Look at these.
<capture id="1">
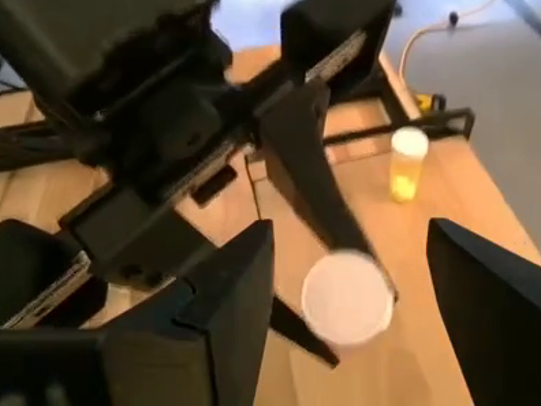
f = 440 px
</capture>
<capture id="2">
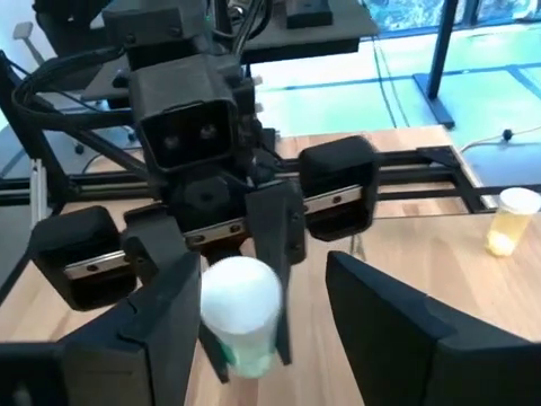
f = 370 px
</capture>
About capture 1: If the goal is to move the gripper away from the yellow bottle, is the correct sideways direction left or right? left
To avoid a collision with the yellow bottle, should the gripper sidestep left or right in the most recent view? left
